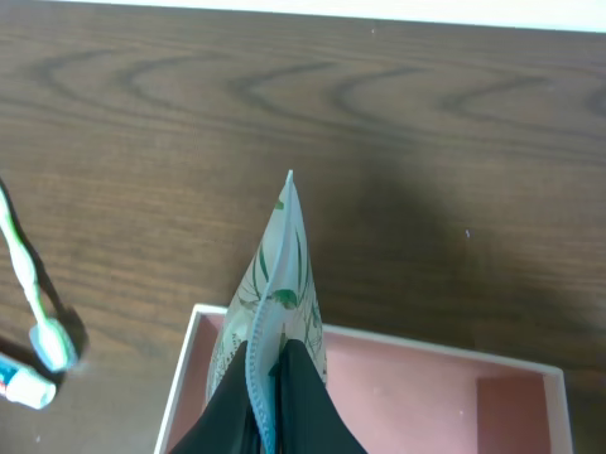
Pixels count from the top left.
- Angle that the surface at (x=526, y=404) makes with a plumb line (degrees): 1
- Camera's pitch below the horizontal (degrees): 67
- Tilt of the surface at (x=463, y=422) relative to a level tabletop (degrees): 1
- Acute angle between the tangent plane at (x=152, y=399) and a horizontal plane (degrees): 0
